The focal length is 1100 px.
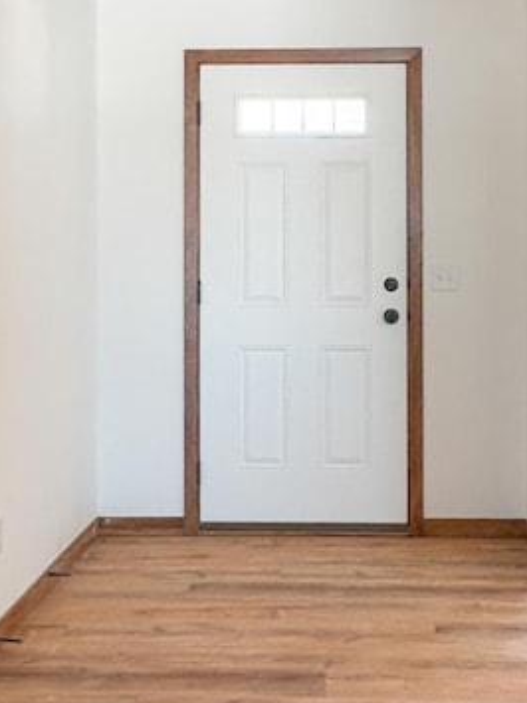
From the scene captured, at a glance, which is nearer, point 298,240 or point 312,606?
point 312,606

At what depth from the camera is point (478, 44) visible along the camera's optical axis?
4.67 meters

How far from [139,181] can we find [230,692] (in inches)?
95.0

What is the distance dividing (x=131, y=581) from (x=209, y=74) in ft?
7.06

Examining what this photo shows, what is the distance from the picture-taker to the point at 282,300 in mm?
4818

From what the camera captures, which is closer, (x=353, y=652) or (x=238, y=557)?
(x=353, y=652)

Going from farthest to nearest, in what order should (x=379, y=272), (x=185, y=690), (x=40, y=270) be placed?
(x=379, y=272) → (x=40, y=270) → (x=185, y=690)

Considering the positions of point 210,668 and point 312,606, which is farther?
point 312,606

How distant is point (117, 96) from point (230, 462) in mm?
1689

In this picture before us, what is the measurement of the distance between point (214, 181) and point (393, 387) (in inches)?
47.0

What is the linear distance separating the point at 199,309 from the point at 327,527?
3.61 ft

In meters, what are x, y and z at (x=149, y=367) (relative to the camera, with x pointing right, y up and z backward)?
(-0.50, -0.06, -4.88)

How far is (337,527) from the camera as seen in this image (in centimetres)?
487

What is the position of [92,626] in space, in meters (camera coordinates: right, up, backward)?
(-0.55, -0.88, -3.67)

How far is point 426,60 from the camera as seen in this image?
4.67m

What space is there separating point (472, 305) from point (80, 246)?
1698mm

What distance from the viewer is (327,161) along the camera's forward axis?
4.75 metres

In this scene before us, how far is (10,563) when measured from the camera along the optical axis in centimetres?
359

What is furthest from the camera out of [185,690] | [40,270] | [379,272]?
[379,272]

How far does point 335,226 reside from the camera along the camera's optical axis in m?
4.78

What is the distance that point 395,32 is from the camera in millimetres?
4674

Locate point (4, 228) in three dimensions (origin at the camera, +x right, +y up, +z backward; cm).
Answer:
(-81, 39, -343)

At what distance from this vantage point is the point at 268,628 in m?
3.65
